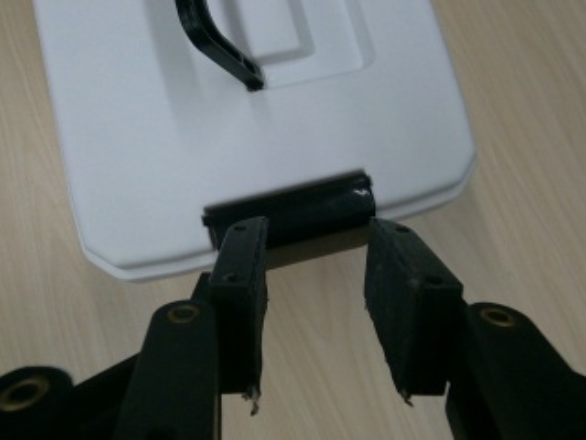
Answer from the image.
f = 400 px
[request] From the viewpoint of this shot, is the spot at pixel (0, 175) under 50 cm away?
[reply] yes
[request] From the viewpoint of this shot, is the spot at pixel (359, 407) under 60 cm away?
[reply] yes
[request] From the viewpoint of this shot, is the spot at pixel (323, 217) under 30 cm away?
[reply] yes
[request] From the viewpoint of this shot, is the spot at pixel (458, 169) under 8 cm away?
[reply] no
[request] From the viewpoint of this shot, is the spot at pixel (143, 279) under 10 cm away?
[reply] no
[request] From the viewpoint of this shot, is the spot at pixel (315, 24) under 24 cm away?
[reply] yes
